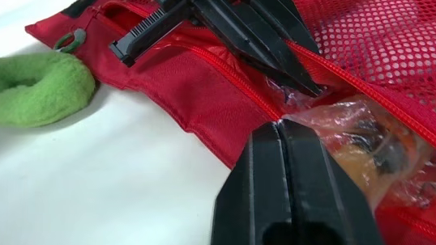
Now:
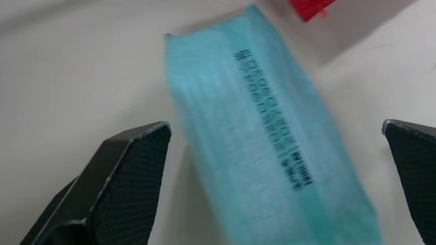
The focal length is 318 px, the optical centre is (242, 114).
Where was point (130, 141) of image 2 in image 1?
on the gripper
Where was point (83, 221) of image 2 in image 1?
on the gripper
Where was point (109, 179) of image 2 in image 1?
on the gripper
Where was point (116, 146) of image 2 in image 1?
on the gripper
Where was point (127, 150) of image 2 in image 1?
on the gripper
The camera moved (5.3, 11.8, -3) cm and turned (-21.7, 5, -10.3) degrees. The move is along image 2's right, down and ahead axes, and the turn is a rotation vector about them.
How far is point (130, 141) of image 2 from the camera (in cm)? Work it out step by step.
In image 1: it moves with the camera, so can't triangulate
Depth ~ 7.7 cm
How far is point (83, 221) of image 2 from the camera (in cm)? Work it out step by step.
In image 1: it moves with the camera, so can't triangulate
Depth ~ 5.6 cm
